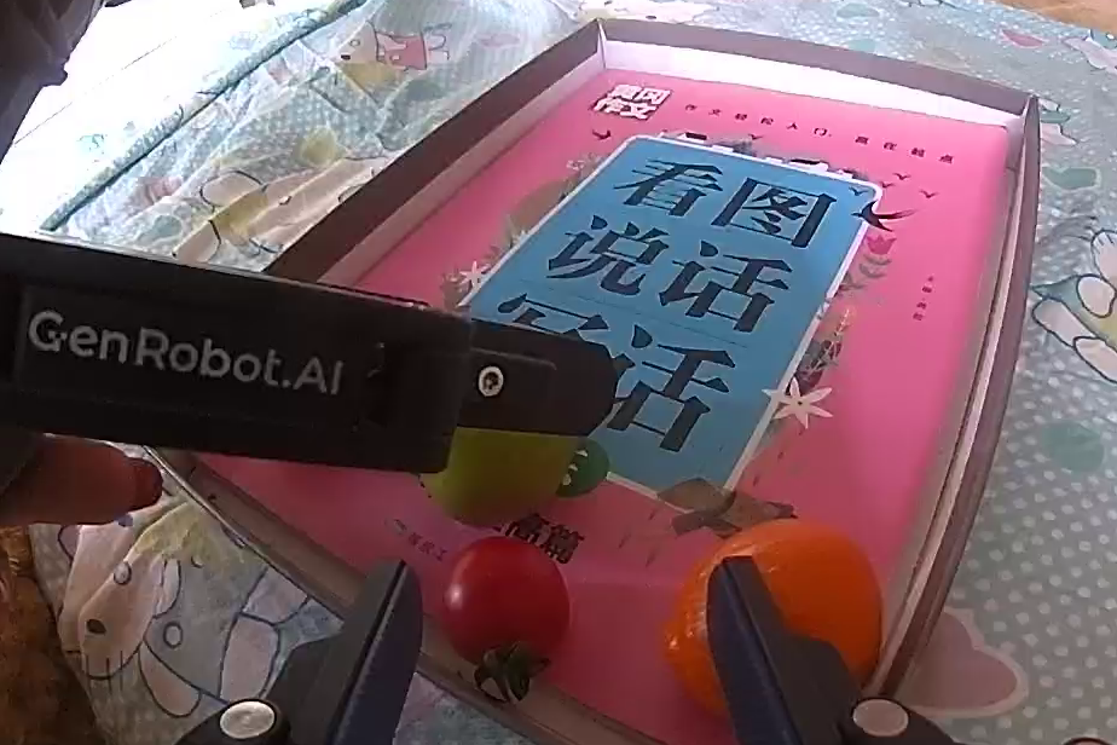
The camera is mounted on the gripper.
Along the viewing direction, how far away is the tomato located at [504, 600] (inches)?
6 in

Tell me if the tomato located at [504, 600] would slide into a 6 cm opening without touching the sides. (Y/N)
Y

